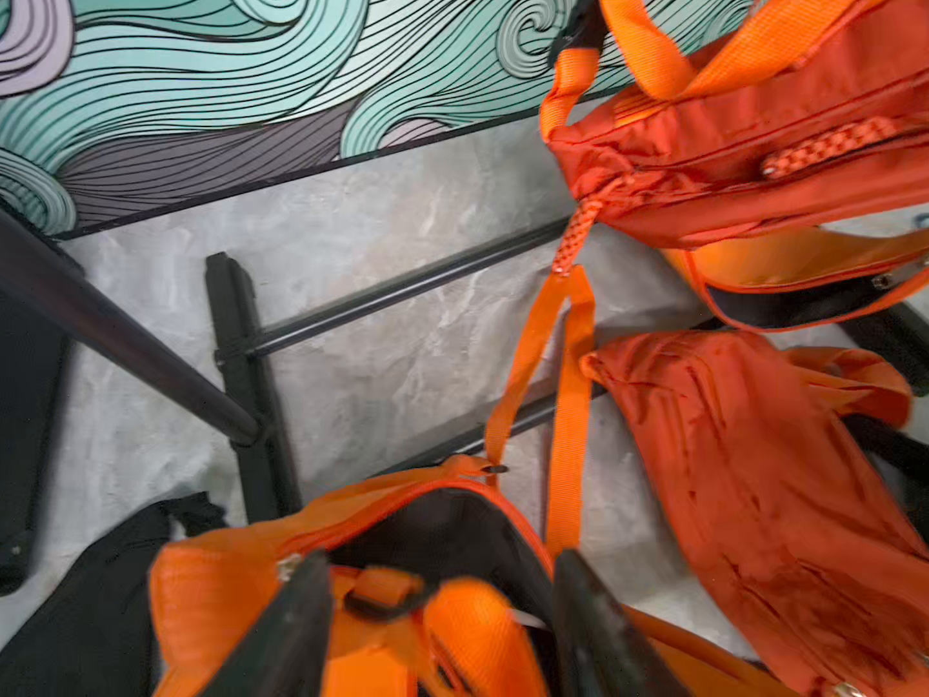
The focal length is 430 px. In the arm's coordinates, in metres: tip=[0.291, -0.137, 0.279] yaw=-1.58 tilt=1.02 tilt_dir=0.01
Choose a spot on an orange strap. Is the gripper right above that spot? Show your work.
Orange strap: pixel (567, 461)
Spot straight below the gripper: (455, 593)
Offset right in the image ≈ 0.094 m
Offset up in the image ≈ 0.087 m
Image right, in the arm's axes = (cos(yaw), sin(yaw)) = (cos(-1.58), sin(-1.58)) = (-0.009, -1.000)
Image up, in the arm's axes = (-sin(yaw), cos(yaw)) = (1.000, -0.009)
Move = offset right * image right + offset up * image up = 0.094 * (-0.009, -1.000) + 0.087 * (1.000, -0.009) = (0.086, -0.095) m
Target = tip + move = (0.291, -0.137) + (0.086, -0.095) = (0.377, -0.232) m
Distance to move = sqrt(0.086^2 + (-0.095)^2) = 0.128 m
Lined up (within 0.02 m)? 0.128 >= 0.02, so no
